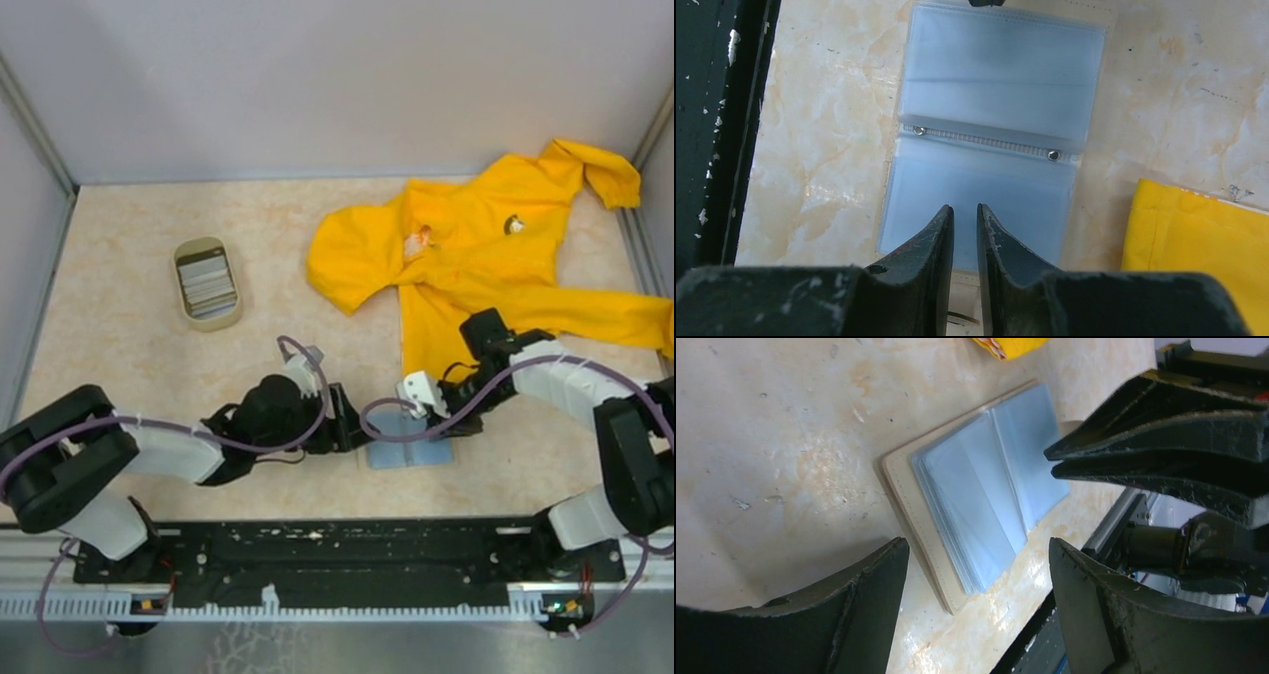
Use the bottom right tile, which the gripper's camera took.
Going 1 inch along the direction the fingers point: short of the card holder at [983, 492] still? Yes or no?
Yes.
